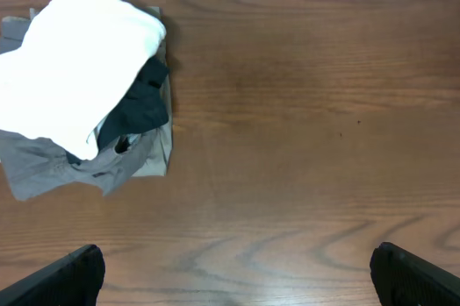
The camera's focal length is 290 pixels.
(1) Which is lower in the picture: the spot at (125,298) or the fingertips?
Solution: The spot at (125,298).
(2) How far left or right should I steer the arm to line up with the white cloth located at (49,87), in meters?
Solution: Left by 0.239 meters.
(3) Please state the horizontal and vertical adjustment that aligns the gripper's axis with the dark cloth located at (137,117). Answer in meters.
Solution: Left by 0.141 meters, down by 0.052 meters.
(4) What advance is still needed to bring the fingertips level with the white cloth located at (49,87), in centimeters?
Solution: 29.1 centimeters.
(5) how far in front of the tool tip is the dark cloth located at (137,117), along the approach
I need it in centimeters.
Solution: 31.3 centimeters.
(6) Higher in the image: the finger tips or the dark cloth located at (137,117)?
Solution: The dark cloth located at (137,117).
